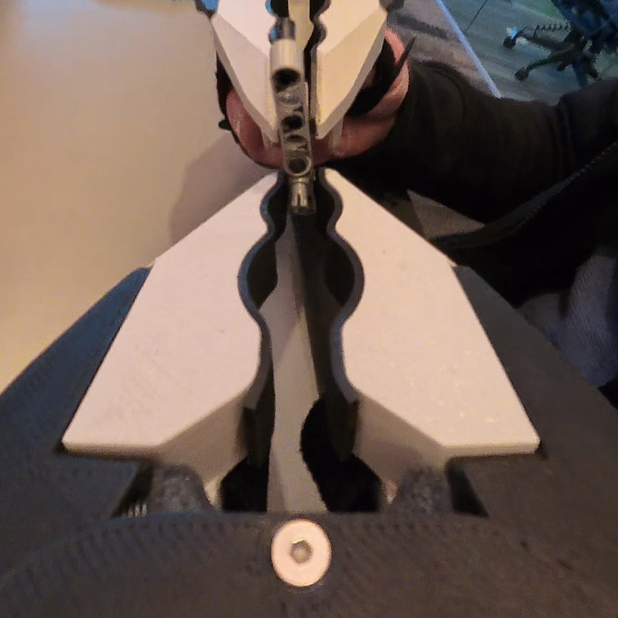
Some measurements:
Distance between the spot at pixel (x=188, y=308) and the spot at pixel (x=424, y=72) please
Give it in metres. 0.297 m
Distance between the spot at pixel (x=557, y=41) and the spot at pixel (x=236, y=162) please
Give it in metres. 3.387 m
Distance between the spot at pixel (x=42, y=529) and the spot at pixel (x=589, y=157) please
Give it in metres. 0.414 m
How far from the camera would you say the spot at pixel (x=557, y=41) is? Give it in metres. 2.783 m
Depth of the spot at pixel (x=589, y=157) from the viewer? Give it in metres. 0.356 m
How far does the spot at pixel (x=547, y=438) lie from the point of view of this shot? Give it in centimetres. 6.9 cm
